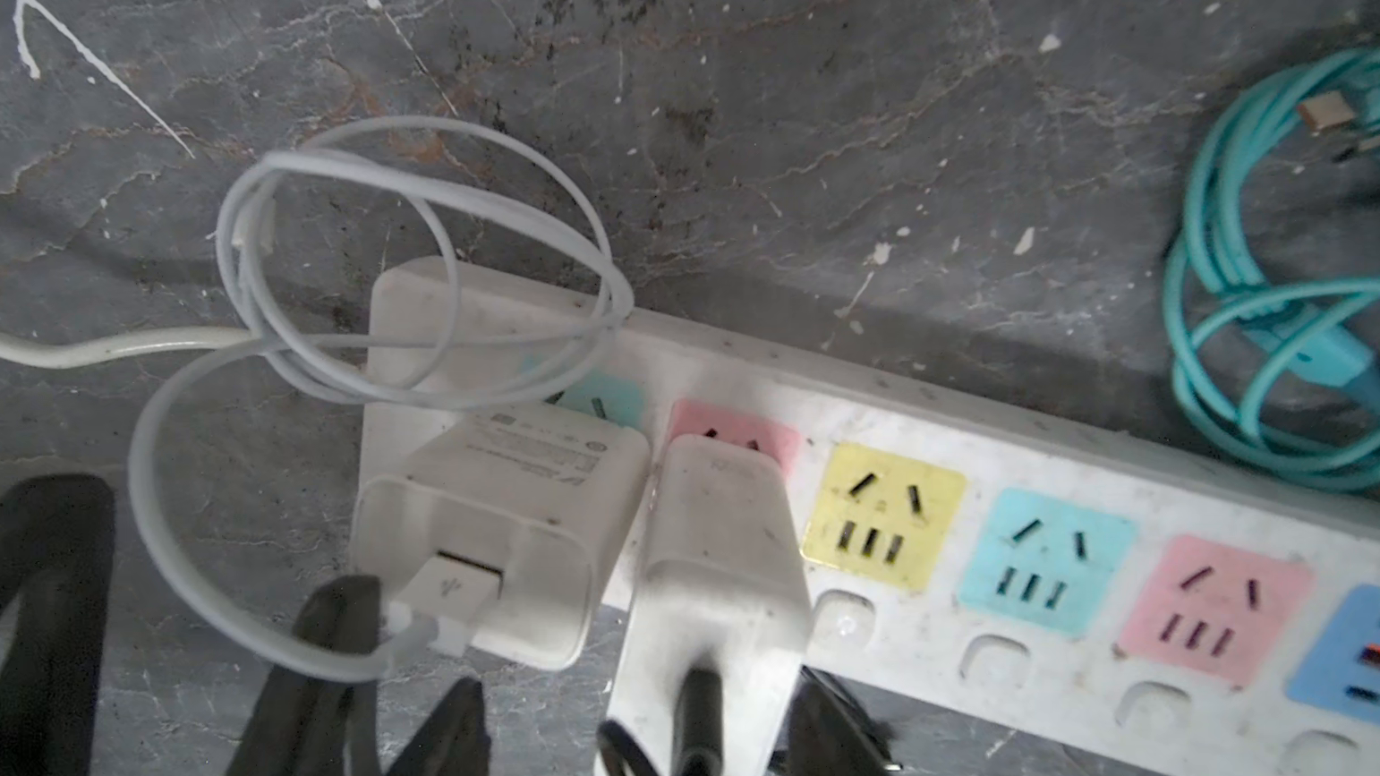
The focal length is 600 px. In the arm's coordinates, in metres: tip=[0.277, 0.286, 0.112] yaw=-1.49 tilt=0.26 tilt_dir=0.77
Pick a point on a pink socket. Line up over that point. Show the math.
Pink socket: pixel (733, 427)
Where the gripper would land: (647, 636)
Offset right in the image ≈ 0.014 m
Offset up in the image ≈ 0.017 m
Image right, in the arm's axes = (cos(yaw), sin(yaw)) = (cos(-1.49), sin(-1.49)) = (0.081, -0.997)
Image up, in the arm's axes = (-sin(yaw), cos(yaw)) = (0.997, 0.081)
Move = offset right * image right + offset up * image up = 0.014 * (0.081, -0.997) + 0.017 * (0.997, 0.081) = (0.018, -0.013) m
Goal = tip + move = (0.277, 0.286) + (0.018, -0.013) = (0.295, 0.273) m
Length of the move = sqrt(0.018^2 + (-0.013)^2) = 0.022 m
Lined up before the move (within 0.02 m)? 0.022 >= 0.02, so no
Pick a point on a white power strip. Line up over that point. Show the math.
White power strip: pixel (1026, 440)
Where the gripper would land: (647, 636)
Offset right in the image ≈ 0.086 m
Offset up in the image ≈ 0.017 m
Image right, in the arm's axes = (cos(yaw), sin(yaw)) = (cos(-1.49), sin(-1.49)) = (0.081, -0.997)
Image up, in the arm's axes = (-sin(yaw), cos(yaw)) = (0.997, 0.081)
Move = offset right * image right + offset up * image up = 0.086 * (0.081, -0.997) + 0.017 * (0.997, 0.081) = (0.024, -0.084) m
Goal = tip + move = (0.277, 0.286) + (0.024, -0.084) = (0.301, 0.202) m
Length of the move = sqrt(0.024^2 + (-0.084)^2) = 0.087 m
Lined up before the move (within 0.02 m)? 0.087 >= 0.02, so no
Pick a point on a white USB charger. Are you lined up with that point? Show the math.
White USB charger: pixel (505, 534)
Where the gripper would land: (647, 636)
Offset right in the image ≈ -0.025 m
Offset up in the image ≈ 0.019 m
Image right, in the arm's axes = (cos(yaw), sin(yaw)) = (cos(-1.49), sin(-1.49)) = (0.081, -0.997)
Image up, in the arm's axes = (-sin(yaw), cos(yaw)) = (0.997, 0.081)
Move = offset right * image right + offset up * image up = -0.025 * (0.081, -0.997) + 0.019 * (0.997, 0.081) = (0.017, 0.026) m
Goal = tip + move = (0.277, 0.286) + (0.017, 0.026) = (0.294, 0.312) m
Length of the move = sqrt(0.017^2 + 0.026^2) = 0.031 m
Lined up (within 0.02 m)? 0.031 >= 0.02, so no
